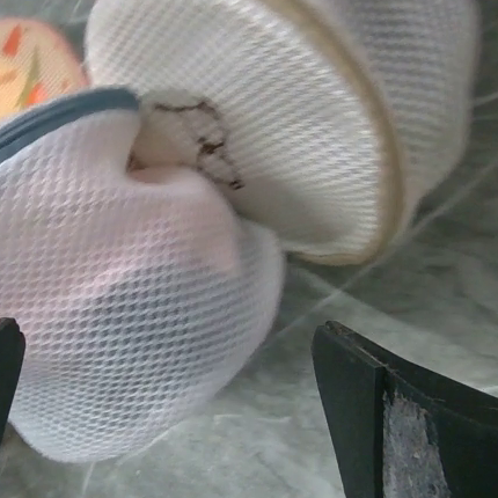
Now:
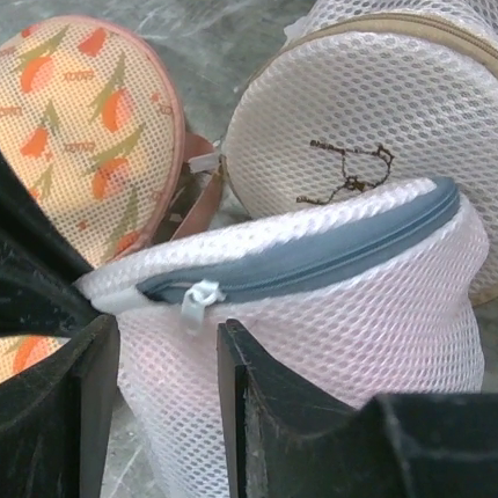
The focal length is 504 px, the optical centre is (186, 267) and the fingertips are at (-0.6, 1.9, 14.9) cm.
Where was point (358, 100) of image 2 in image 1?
[158, 54]
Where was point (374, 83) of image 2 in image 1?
[157, 34]
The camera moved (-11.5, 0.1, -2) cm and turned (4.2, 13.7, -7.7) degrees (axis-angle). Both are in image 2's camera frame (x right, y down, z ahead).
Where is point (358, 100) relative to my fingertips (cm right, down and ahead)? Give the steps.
Match in image 1: (158, 54)
Lens distortion: small
Corrected for the turn = (158, 54) rotated by (-4.2, -13.7, 7.7) degrees = (63, 80)
Shift in x = 63 - 358 = -295 px
Pixels from centre = 63 - 186 = -123 px
Depth = (focal length * move right - pixels from centre * move ahead) / shift = (504 * (-11.5) - (-123) * (-2)) / (-295) = (-5796 - 246) / (-295) = -6042 / (-295) = 20.5 cm
Right of the camera = (x - centre x) * depth / focal length = (358 - 186) * 20.5 / 504 = 7.0 cm
Down from the camera = (y - centre y) * depth / focal length = (100 - 267) * 20.5 / 504 = -6.8 cm
Offset = (right, down, depth) - fingertips = (7.0, -6.8, 20.5) - (-0.6, 1.9, 14.9) = (7.6, -8.7, 5.6) cm
Would closing now pinch that exact spot? no
